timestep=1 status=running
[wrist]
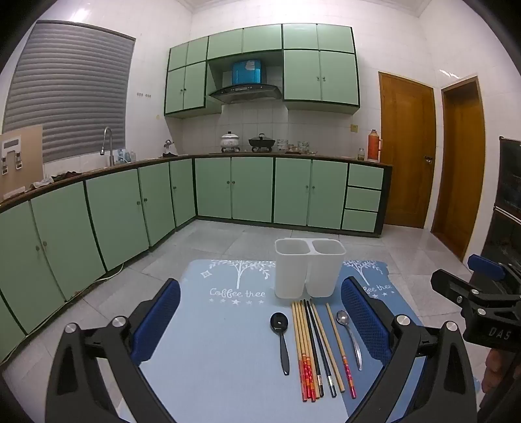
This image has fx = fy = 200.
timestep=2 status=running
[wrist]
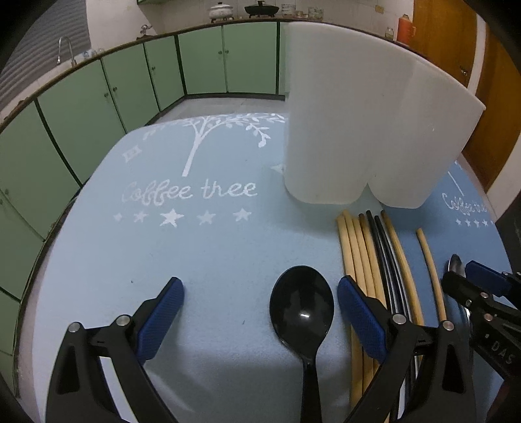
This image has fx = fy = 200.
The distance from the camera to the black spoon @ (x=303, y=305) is 0.09 meters.
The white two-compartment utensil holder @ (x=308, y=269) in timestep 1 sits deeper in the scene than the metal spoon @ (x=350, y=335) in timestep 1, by 0.09 meters.
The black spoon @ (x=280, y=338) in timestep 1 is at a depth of 0.32 meters.
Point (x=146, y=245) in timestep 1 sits 1.50 meters from the camera.
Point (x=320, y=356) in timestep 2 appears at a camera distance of 0.09 meters.
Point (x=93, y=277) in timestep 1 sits 0.99 meters from the camera.
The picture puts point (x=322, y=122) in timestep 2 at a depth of 0.10 meters.
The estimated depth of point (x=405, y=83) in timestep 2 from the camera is 0.06 meters.
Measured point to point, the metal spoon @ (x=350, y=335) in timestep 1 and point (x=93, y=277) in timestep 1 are 1.52 meters apart.
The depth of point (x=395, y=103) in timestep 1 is 1.75 meters.
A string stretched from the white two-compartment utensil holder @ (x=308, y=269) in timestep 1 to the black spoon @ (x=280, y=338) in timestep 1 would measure 0.15 meters.
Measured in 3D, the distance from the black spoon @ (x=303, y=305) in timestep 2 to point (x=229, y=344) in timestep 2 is 0.05 meters.
